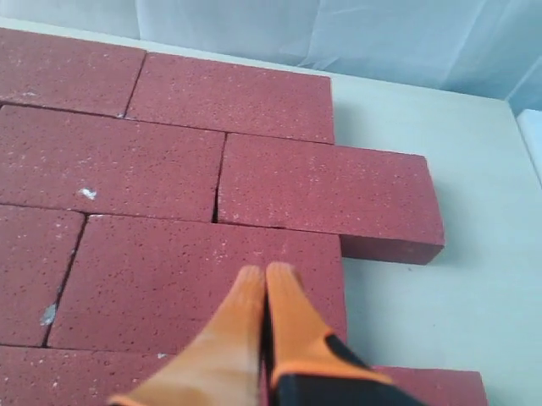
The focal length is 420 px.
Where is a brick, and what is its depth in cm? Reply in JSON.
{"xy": [190, 92], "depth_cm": 49.3}
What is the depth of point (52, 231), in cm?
37.1
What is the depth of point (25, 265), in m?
0.351
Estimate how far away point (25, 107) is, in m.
0.446
